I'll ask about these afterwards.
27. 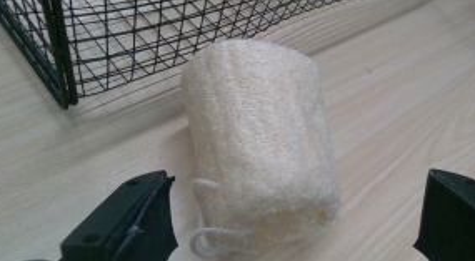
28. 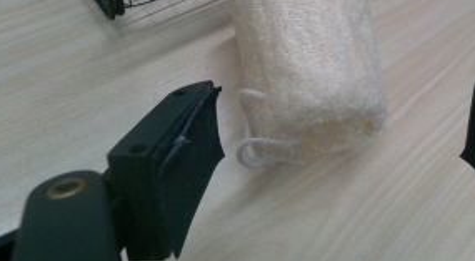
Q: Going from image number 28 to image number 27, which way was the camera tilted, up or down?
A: up
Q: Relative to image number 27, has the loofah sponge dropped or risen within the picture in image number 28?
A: risen
